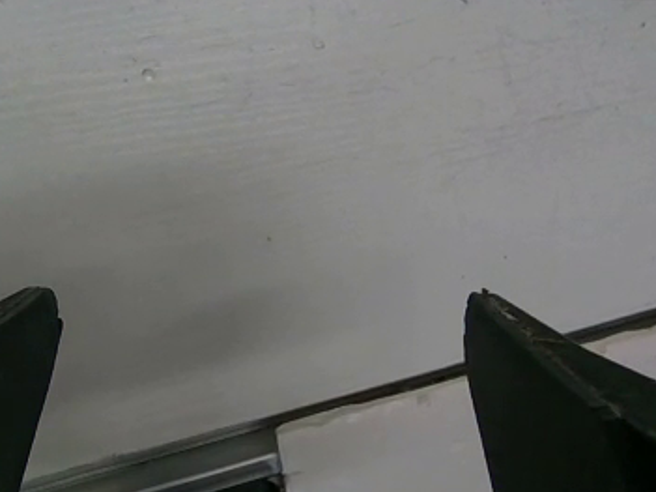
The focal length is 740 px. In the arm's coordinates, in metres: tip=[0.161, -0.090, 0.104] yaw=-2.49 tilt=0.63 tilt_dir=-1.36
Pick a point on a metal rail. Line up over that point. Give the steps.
Metal rail: at (148, 491)
Going straight down, the gripper lands at: (179, 187)
Offset right in the picture ≈ -0.016 m
Offset up in the picture ≈ -0.116 m
Picture right, in the arm's axes = (cos(yaw), sin(yaw)) = (cos(-2.49), sin(-2.49)) = (-0.795, -0.606)
Picture up, in the arm's axes = (-sin(yaw), cos(yaw)) = (0.606, -0.795)
Move = offset right * picture right + offset up * picture up = -0.016 * (-0.795, -0.606) + (-0.116) * (0.606, -0.795) = (-0.058, 0.102) m
Goal = tip + move = (0.161, -0.090) + (-0.058, 0.102) = (0.103, 0.012) m
Distance to move = sqrt((-0.058)^2 + 0.102^2) = 0.117 m
Already lined up (within 0.02 m)? 0.117 >= 0.02, so no
